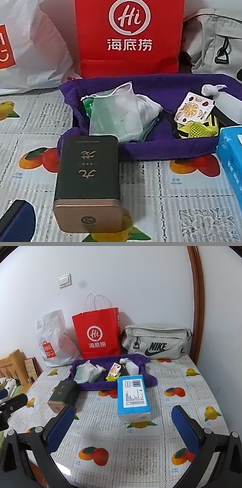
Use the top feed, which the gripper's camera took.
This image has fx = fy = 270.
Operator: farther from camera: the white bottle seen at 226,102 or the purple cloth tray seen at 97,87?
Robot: the purple cloth tray
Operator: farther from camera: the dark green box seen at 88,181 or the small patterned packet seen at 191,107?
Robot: the small patterned packet
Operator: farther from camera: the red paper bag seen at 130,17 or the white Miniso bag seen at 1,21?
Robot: the red paper bag
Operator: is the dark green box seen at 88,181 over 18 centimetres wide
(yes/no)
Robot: no
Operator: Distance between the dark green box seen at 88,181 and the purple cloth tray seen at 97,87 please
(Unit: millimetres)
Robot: 276 millimetres
